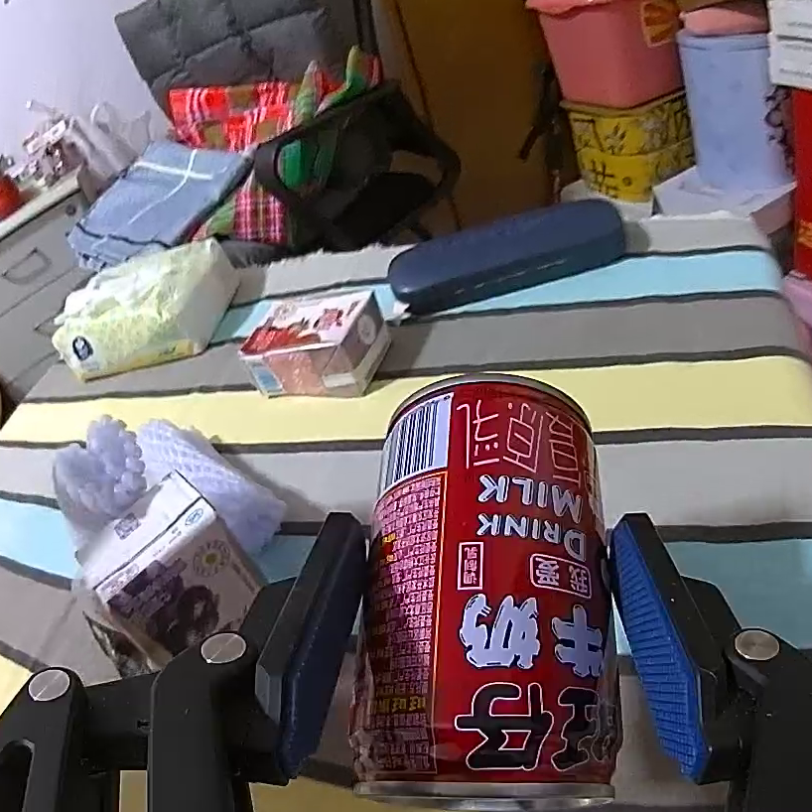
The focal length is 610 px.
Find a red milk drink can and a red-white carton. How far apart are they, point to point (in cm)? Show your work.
Red milk drink can: at (489, 583), depth ~ 9.3 cm
Red-white carton: at (318, 340), depth ~ 29.9 cm
Offset in the image plane ~ 9.8 cm
Depth offset = 29.9 - 9.3 = 20.6 cm
Straight-line distance = sqrt(offset in the image plane**2 + depth offset**2) = sqrt(9.8**2 + 20.6**2) = 22.8 cm
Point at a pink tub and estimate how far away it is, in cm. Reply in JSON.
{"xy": [609, 39], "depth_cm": 80.8}
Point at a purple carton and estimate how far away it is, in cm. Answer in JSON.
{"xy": [167, 573], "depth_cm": 16.1}
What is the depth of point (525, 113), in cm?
101.2
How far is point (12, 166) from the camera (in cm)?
109.0
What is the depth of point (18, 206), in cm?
93.8
